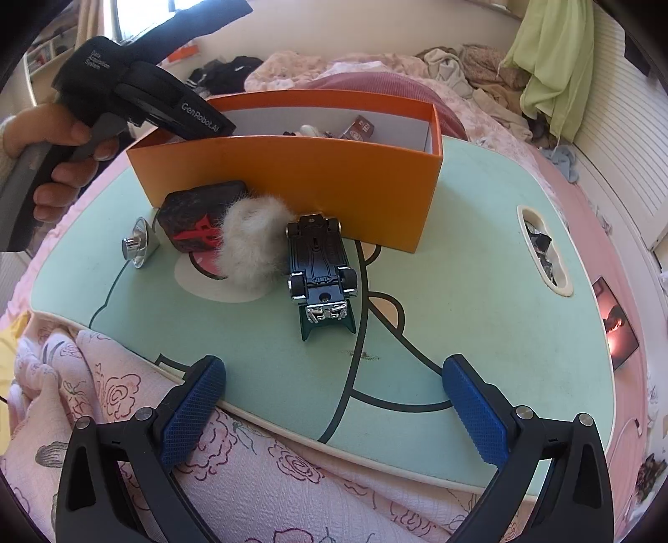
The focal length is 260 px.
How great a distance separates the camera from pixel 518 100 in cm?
64.4

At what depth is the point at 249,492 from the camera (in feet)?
0.21

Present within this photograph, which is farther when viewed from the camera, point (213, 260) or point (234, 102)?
point (234, 102)

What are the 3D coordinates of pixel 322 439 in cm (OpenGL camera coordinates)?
(-0.5, -6.9, -10.1)

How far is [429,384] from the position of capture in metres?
0.11

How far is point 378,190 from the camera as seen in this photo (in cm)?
13.2

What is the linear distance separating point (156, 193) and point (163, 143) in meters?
0.05

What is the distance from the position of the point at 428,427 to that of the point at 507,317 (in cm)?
8.5

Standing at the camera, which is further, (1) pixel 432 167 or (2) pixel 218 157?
(2) pixel 218 157

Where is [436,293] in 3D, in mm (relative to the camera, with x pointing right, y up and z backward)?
(61, -5, -145)

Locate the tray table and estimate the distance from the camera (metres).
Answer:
(479,334), 0.129 metres

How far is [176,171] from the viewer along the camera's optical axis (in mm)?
151

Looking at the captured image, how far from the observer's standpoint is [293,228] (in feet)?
0.44

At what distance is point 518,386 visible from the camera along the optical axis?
0.11 m

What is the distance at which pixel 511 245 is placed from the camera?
0.17m

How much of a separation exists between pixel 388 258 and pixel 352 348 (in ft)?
0.21

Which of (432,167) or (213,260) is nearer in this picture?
(432,167)

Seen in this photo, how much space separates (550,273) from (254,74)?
126.8 cm
